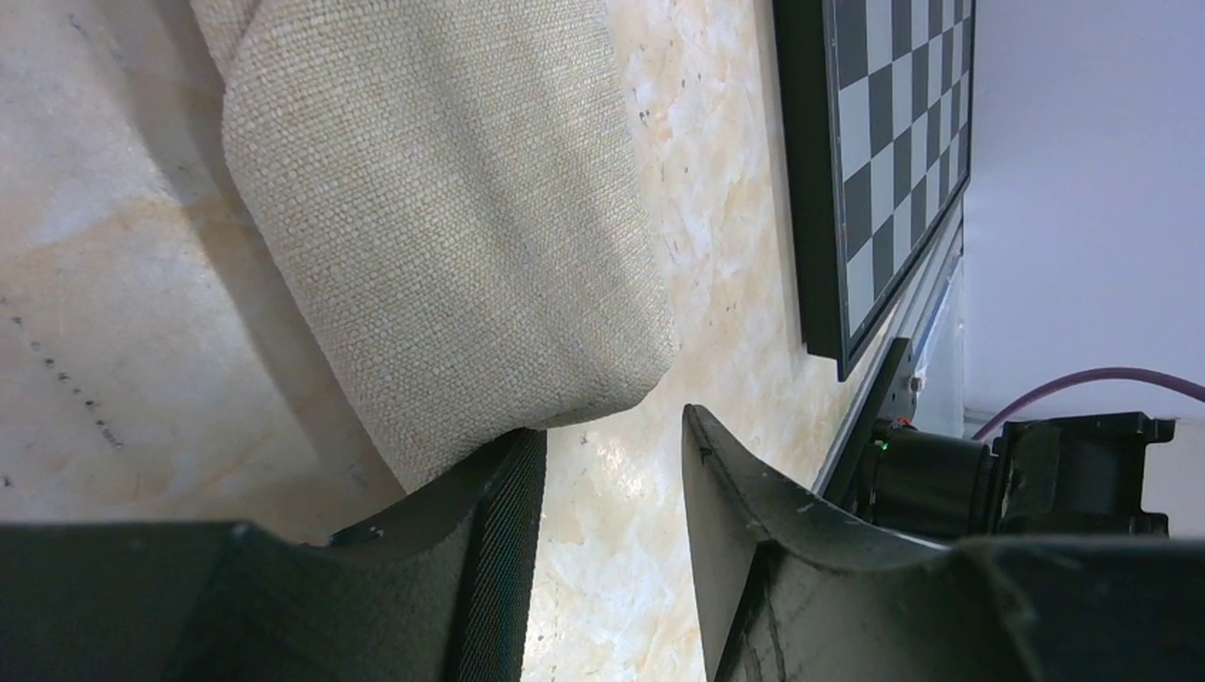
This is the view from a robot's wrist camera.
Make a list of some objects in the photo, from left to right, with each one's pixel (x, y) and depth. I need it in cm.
beige fabric cloth: [446, 195]; 10.2 cm
checkered chessboard: [903, 67]; 29.7 cm

